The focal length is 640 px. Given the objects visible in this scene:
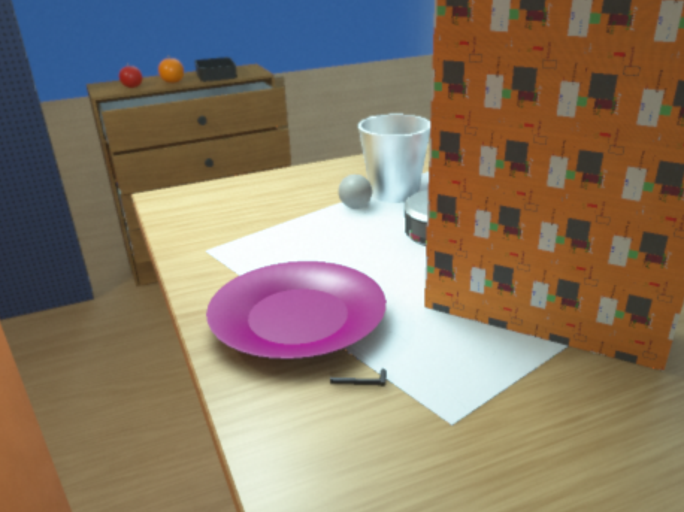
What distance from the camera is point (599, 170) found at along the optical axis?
1.422 feet

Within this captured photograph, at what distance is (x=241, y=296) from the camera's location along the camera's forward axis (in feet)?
1.87

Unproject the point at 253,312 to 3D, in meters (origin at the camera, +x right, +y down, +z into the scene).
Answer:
(-0.077, 0.050, 0.557)

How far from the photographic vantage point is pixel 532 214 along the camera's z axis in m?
0.47

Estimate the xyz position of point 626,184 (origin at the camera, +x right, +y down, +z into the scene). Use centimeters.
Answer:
(19.1, -4.8, 42.8)

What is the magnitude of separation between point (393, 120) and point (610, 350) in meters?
0.41

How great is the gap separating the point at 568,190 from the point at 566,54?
0.301 ft

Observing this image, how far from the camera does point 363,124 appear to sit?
0.76 meters

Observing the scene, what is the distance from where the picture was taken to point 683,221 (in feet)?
1.38

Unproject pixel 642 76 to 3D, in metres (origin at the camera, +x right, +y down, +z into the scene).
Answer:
(0.186, -0.110, 0.397)

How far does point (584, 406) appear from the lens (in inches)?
17.43

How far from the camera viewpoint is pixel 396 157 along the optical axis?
72.8cm

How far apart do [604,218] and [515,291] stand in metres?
0.09

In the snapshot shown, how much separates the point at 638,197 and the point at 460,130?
13.2 cm

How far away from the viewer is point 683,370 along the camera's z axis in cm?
47.3

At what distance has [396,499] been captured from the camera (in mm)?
378

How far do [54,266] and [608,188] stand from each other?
196.9 centimetres
